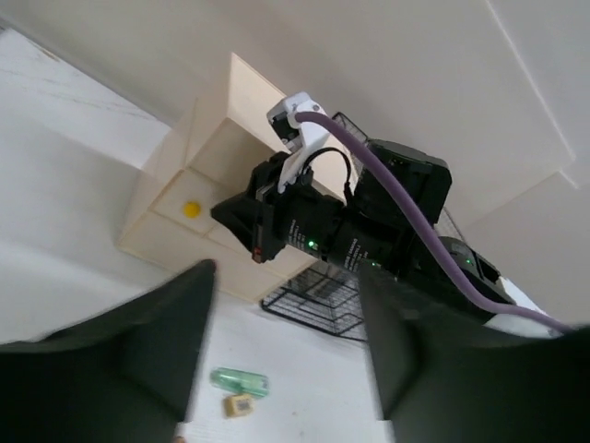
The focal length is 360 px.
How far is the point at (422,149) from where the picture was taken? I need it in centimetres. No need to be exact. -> 84
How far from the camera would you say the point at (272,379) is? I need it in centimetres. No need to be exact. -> 52
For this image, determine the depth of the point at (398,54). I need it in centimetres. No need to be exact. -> 68
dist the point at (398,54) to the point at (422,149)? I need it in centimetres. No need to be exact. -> 24
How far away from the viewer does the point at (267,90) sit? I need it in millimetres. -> 471
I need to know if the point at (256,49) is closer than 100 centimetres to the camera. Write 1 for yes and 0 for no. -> 1
